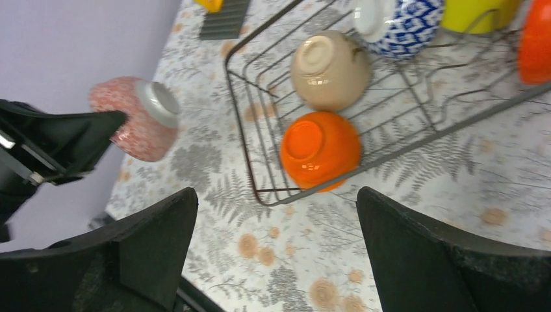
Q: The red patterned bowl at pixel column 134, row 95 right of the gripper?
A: No.
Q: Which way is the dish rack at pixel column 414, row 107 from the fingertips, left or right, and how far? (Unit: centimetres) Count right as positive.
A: 18.2
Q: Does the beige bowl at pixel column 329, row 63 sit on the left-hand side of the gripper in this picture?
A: No.
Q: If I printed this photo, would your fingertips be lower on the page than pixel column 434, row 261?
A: No.
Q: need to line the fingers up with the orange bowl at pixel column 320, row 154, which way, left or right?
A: right
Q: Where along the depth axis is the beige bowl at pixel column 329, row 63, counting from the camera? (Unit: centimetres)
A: 35.8
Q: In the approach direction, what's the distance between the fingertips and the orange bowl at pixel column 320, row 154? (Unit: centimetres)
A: 14.6
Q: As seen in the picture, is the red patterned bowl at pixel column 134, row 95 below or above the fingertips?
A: Above.
